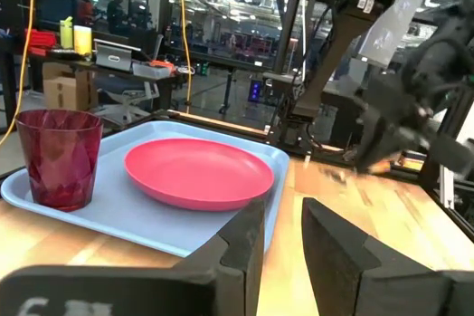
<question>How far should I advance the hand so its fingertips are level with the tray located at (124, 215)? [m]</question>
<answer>That'd be 0.253 metres.</answer>
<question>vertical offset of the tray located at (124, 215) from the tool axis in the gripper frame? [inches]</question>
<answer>You'd move 6.0 inches down.</answer>
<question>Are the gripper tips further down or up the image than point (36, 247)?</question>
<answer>In the image, the gripper tips appear further up.</answer>
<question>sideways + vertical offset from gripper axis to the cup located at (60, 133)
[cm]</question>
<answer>Shift 23.5 centimetres to the left and 3.0 centimetres down.</answer>
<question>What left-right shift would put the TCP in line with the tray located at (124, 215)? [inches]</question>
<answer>It comes to 7.5 inches to the left.</answer>
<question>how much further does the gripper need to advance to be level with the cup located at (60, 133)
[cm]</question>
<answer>Something like 22.7 centimetres.</answer>
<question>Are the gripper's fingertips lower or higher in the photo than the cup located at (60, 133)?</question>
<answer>The gripper's fingertips are lower in the photo.</answer>
